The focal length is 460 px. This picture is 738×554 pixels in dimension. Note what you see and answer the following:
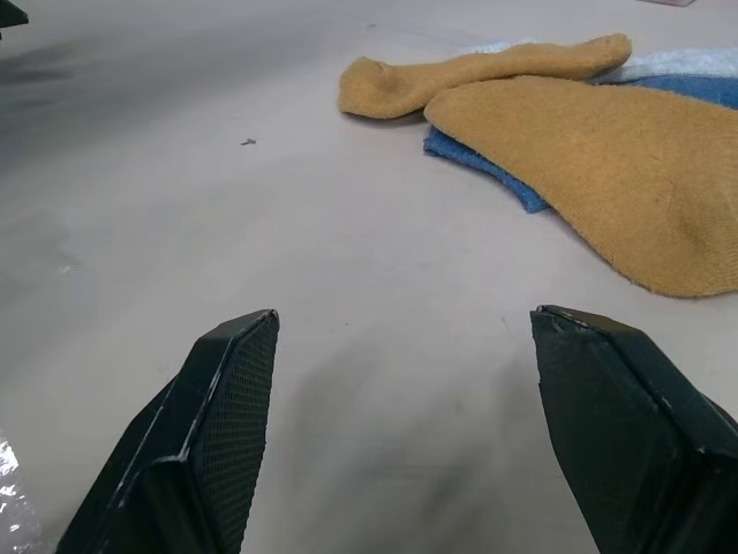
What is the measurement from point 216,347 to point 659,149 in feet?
0.657

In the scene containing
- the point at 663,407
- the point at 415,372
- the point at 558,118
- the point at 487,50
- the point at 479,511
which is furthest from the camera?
the point at 487,50

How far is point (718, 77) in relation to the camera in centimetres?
24.3

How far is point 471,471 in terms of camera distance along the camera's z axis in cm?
12.2

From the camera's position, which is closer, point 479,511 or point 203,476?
point 203,476

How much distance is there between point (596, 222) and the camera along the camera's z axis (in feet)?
0.606

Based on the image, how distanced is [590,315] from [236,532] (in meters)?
0.074

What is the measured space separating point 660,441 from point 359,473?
3.21 inches

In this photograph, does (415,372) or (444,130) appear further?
(444,130)

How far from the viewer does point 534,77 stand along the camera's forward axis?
9.21 inches

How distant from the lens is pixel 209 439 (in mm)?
64

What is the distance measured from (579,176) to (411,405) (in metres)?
0.126

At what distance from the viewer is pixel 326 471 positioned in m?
0.123

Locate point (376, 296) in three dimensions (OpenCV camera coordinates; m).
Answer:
(0.005, 0.007, 0.170)

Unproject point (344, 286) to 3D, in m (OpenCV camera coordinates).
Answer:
(-0.007, 0.004, 0.174)

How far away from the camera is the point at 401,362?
14.9 cm

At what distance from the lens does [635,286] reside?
0.172 meters

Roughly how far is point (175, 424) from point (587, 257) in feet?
0.562

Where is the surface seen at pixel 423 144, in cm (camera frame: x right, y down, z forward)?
(3.3, -7.1, 24.5)

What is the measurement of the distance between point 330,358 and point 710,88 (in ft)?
0.807

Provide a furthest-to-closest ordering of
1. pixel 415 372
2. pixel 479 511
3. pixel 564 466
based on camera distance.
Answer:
1. pixel 415 372
2. pixel 479 511
3. pixel 564 466

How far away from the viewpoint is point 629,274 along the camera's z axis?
174mm

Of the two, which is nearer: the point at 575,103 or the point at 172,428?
the point at 172,428
